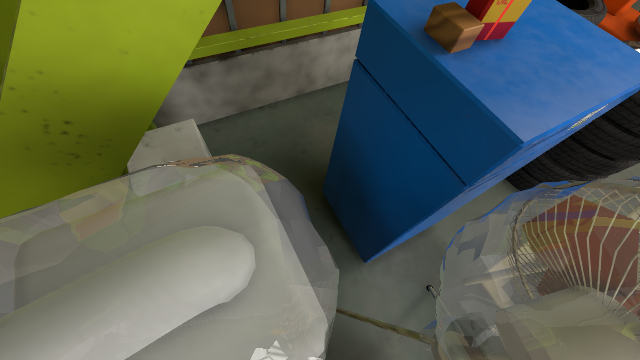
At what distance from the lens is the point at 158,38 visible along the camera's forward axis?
497 mm

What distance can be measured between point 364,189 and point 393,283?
636 millimetres

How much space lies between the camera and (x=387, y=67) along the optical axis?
62.8 centimetres

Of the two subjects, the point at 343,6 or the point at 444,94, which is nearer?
the point at 444,94

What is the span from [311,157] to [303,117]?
0.348 meters

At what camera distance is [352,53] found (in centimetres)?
181.9

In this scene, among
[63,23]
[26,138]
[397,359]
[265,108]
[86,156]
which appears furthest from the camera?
[265,108]

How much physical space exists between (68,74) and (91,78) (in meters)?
0.032

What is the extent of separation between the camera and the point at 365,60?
27.29 inches

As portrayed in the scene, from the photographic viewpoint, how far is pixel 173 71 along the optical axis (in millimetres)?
563

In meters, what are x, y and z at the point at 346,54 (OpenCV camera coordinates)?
(0.190, -0.901, 1.799)

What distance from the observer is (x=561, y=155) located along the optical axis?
4.533ft

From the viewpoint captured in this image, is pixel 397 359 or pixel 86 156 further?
pixel 397 359

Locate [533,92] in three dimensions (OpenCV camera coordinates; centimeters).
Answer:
(41.3, -16.9, 48.5)

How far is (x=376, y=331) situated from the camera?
1.202 metres

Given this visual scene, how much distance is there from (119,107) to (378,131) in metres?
0.664

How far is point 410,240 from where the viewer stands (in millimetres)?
1440

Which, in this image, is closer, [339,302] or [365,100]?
[365,100]

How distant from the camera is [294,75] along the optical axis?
1.727 m

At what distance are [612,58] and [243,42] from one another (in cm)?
134.4

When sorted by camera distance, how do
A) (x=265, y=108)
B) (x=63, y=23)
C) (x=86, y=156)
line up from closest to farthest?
1. (x=63, y=23)
2. (x=86, y=156)
3. (x=265, y=108)

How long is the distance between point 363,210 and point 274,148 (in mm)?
826

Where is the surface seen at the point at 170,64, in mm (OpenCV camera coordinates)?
(-327, -253, 548)
